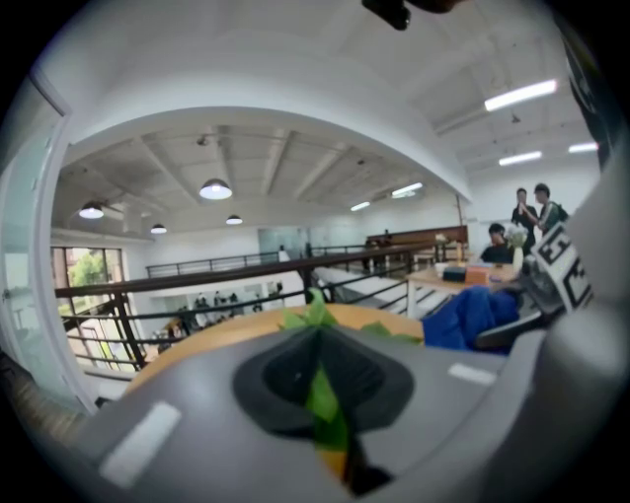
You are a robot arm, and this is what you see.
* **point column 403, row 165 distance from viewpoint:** 1.78 m
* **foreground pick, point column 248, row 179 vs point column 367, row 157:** Point column 367, row 157
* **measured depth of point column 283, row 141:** 2.98 m
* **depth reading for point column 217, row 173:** 3.73 m
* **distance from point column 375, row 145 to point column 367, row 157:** 2.98 m
